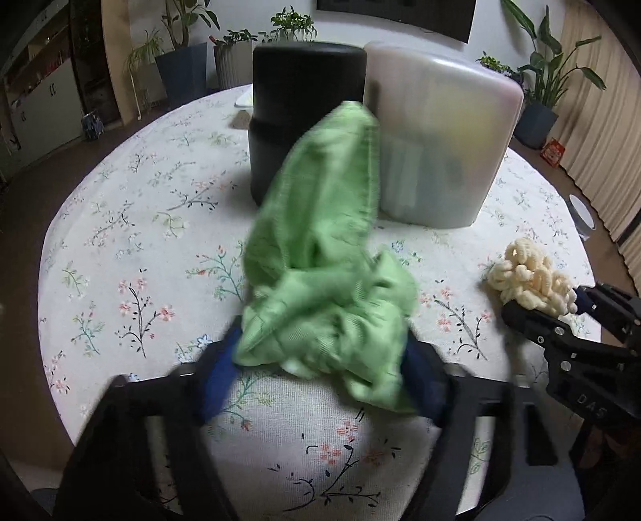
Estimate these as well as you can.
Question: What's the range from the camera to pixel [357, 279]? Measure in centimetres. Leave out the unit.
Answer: 9

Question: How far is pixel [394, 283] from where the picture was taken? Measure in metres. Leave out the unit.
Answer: 0.09

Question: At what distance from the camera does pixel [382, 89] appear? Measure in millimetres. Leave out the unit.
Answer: 119

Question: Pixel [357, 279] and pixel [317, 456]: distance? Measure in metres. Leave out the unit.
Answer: 0.09

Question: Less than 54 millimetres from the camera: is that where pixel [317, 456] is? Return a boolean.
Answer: false

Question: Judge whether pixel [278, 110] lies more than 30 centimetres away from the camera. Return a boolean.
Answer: false

